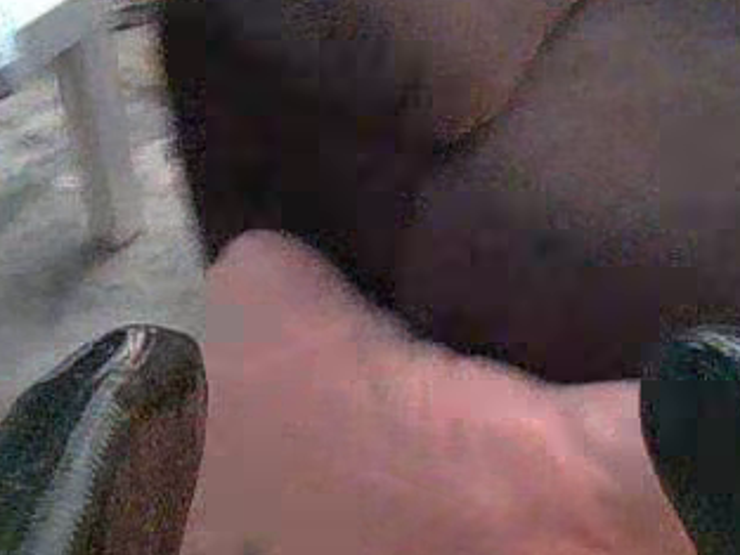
[request] Pick the farther one: the spot at x=455, y=107 or the spot at x=268, y=242.
[a] the spot at x=455, y=107
[b] the spot at x=268, y=242
[reply] b
[request] camera to the spot at x=346, y=468 distance pls
[a] 67 cm
[b] 39 cm
[reply] a
[request] Looking at this photo, what's the depth of the spot at x=358, y=374?
[a] 17 cm
[b] 133 cm
[c] 68 cm
[d] 34 cm
[reply] c
[request] Give the depth of the spot at x=424, y=324 relative to the camera.
[a] 71 cm
[b] 102 cm
[reply] a
[request] What's the z-distance of the spot at x=731, y=376 from the camera?
[a] 9 cm
[b] 4 cm
[reply] a
